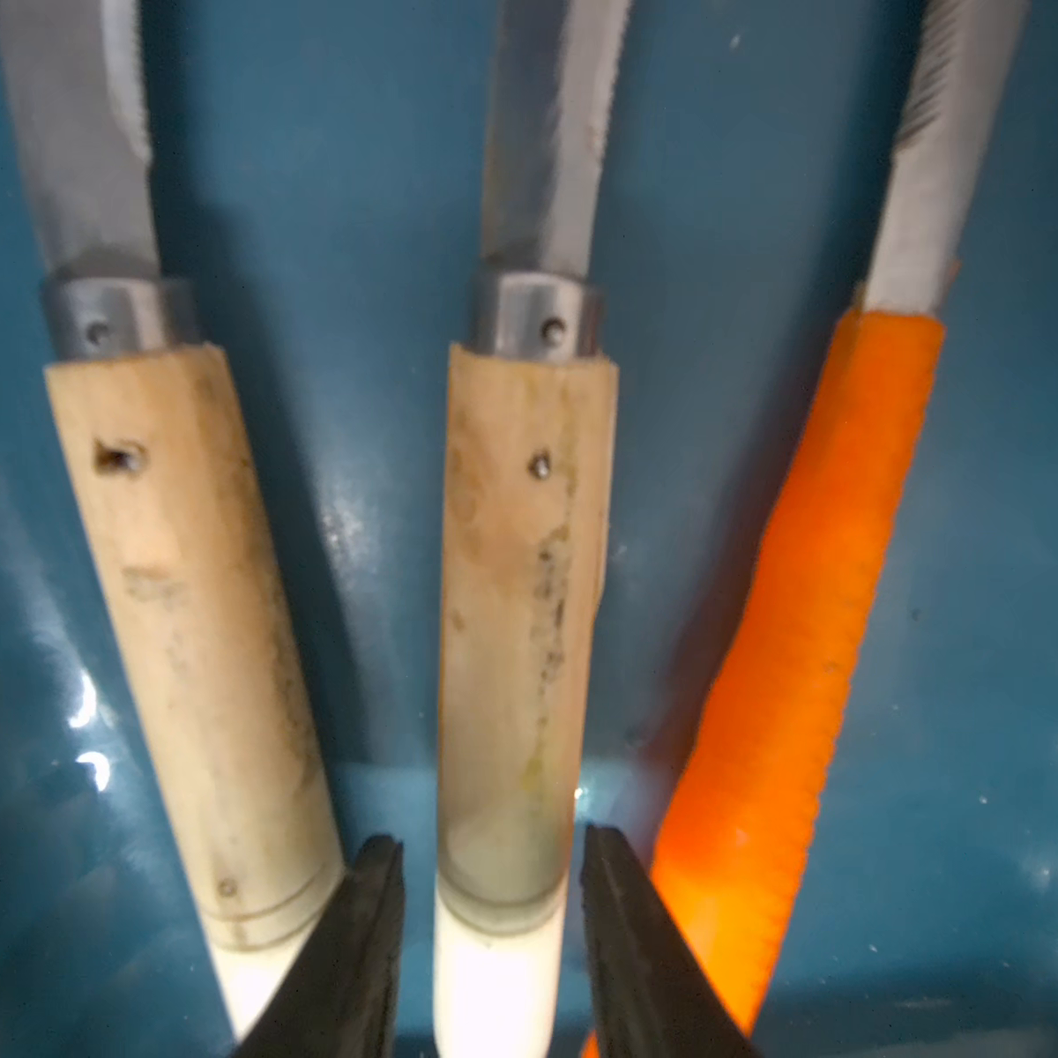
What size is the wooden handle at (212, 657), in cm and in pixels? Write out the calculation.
True size ≈ 8.3 cm
Opposite edges: (132, 357), (286, 935)
Apparent size = √((286 - 132)² + (935 - 357)²) = 598 px
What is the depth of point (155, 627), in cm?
7.8
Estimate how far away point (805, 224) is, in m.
0.084
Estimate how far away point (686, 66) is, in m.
0.078
